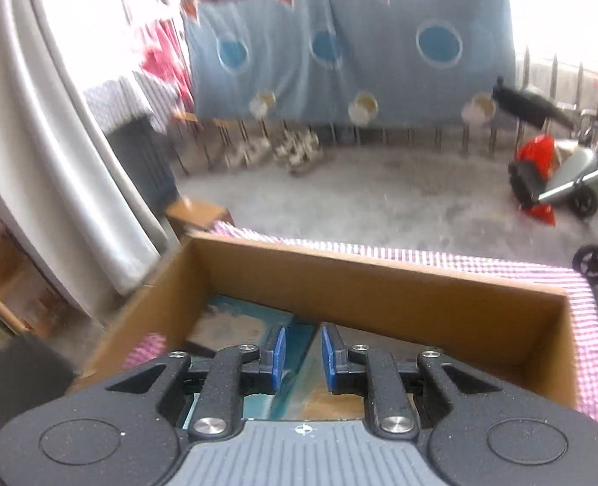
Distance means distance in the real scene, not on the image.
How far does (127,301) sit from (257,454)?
4.141 feet

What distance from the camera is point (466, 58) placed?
1091mm

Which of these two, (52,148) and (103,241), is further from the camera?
(103,241)

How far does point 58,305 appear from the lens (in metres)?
1.129

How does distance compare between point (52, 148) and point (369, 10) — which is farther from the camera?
point (369, 10)

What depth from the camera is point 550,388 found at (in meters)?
0.160

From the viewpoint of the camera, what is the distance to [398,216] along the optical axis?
1.188 m

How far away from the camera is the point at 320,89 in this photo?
1.478m

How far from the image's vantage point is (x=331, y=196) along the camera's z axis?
1.371m

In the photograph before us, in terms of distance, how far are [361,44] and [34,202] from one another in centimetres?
148.1

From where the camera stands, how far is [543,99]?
2.304 ft

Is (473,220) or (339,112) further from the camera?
(339,112)

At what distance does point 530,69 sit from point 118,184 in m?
1.822

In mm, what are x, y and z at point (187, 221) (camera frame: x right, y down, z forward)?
(-407, -79, 1121)

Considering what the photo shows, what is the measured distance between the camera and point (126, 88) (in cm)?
110.3

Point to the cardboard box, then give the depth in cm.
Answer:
(350, 282), 27.1 cm

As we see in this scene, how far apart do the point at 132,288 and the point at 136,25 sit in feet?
5.379

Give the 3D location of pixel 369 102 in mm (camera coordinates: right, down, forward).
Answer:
(341, -695, 1439)
